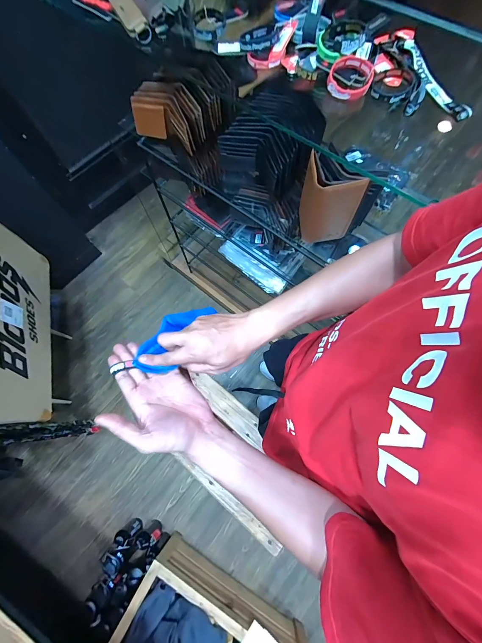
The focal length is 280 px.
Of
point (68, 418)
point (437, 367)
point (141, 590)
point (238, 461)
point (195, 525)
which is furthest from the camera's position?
point (68, 418)

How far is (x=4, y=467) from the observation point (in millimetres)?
1029

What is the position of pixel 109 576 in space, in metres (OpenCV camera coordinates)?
(-0.498, 0.967, 1.049)

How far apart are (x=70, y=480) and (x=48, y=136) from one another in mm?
1626

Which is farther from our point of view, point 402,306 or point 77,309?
point 77,309

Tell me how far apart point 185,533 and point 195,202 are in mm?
1417

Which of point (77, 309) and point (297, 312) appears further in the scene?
point (77, 309)

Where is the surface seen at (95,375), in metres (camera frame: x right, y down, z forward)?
(-0.774, 0.284, 1.466)

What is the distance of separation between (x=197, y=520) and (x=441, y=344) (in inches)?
56.67

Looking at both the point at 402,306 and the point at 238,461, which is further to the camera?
the point at 238,461

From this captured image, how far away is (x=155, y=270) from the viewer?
1.697 m

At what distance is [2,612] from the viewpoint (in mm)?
693

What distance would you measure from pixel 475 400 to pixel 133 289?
171.9 centimetres

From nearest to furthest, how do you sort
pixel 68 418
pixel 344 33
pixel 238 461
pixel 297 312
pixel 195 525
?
pixel 238 461
pixel 297 312
pixel 344 33
pixel 195 525
pixel 68 418

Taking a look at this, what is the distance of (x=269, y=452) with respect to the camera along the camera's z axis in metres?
0.529

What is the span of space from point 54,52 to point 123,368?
4.575 ft

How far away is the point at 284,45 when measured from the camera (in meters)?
0.477

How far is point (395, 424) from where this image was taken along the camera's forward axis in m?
0.215

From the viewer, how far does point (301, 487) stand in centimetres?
35.1

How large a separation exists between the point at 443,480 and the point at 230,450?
23.7cm

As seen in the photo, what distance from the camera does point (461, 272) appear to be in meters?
0.217

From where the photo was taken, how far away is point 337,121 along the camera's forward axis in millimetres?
745

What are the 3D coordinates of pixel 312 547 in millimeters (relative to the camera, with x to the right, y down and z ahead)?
(83, 262, 320)
